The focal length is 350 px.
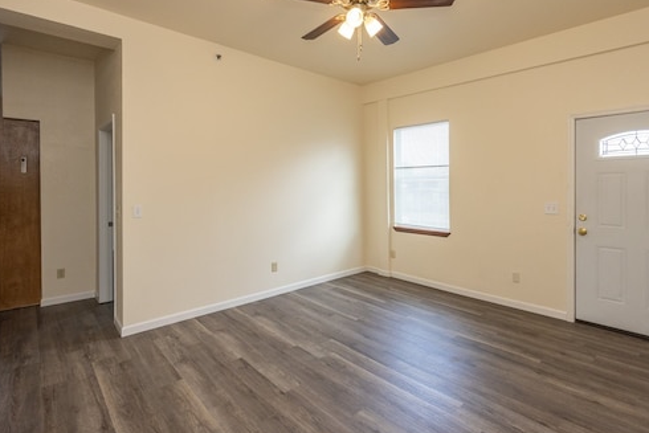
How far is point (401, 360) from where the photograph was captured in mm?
2860

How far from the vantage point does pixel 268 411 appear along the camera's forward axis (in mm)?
2276

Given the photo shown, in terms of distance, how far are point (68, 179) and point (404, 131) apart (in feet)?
14.7

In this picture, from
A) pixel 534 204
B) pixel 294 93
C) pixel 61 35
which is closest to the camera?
pixel 61 35

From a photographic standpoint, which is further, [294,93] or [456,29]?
[294,93]

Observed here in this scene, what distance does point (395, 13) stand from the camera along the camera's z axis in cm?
300

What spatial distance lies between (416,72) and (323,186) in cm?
201

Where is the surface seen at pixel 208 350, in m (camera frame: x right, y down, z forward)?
(-0.99, 1.14, 3.08)

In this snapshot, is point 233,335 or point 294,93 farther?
point 294,93

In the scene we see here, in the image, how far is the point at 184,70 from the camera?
11.8ft

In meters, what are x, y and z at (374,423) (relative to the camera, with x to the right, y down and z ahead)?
(0.30, 1.23, 2.13)

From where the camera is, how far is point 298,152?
466 cm

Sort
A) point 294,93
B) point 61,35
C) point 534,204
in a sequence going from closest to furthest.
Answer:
1. point 61,35
2. point 534,204
3. point 294,93

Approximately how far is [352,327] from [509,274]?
196 centimetres

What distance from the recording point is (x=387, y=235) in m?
5.27

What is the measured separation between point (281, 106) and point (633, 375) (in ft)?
14.0

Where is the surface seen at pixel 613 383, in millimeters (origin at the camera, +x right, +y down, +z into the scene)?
(2052, 1174, 2474)

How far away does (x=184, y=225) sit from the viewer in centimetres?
371

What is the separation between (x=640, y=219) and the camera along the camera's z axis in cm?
312

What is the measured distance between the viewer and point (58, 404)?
237 centimetres

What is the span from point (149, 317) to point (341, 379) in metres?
2.07

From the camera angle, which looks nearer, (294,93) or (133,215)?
(133,215)

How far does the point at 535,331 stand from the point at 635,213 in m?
1.42
